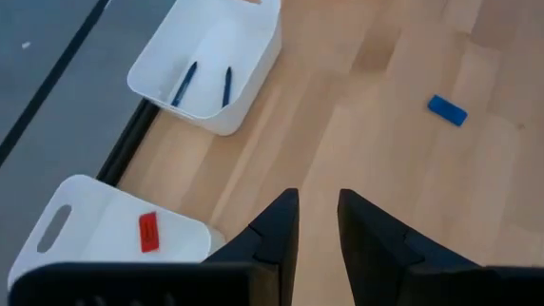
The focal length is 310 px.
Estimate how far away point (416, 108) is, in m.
0.415
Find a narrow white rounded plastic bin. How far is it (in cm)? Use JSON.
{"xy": [99, 231], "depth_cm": 40.6}
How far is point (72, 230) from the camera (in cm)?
37.7
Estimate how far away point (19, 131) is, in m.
1.470
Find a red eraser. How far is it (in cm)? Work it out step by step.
Location: (149, 235)
Edges: (147, 214), (150, 251)
Span in pixels = √((150 − 147)² + (251 − 214)²) = 37 px
True span ≈ 4.7 cm
Distance = focal length × true span / span in pixels = 310 × 4.7 / 37 = 39.4 cm
